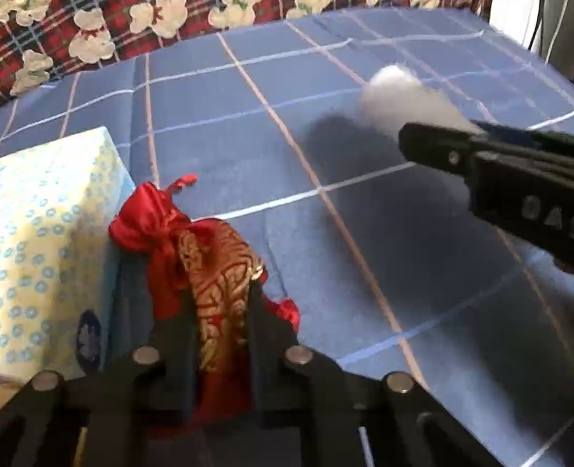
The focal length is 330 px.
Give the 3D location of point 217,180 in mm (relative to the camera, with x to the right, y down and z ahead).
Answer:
(-41, -32, 192)

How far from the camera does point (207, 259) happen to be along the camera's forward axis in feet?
0.373

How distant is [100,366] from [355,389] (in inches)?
4.23

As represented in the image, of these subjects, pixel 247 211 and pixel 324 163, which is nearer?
pixel 247 211

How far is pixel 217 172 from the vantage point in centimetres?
19.6

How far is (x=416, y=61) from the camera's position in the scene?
29.0 centimetres

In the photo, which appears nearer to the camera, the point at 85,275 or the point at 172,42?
the point at 85,275

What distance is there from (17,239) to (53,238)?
0.019m

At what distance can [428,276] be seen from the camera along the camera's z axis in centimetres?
15.4

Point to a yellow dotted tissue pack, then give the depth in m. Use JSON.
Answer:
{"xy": [28, 255], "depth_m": 0.096}

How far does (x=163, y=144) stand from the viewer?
8.39 inches

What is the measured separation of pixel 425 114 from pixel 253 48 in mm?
240

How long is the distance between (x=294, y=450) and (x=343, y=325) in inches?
2.26

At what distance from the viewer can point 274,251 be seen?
0.537 ft

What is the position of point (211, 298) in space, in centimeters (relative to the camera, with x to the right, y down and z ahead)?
(-2.3, 2.0, 9.9)

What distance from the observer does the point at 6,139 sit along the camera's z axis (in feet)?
0.780

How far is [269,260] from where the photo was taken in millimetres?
161

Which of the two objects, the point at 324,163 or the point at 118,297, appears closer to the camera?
the point at 118,297

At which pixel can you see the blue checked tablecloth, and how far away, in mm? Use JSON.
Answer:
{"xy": [341, 99], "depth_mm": 243}
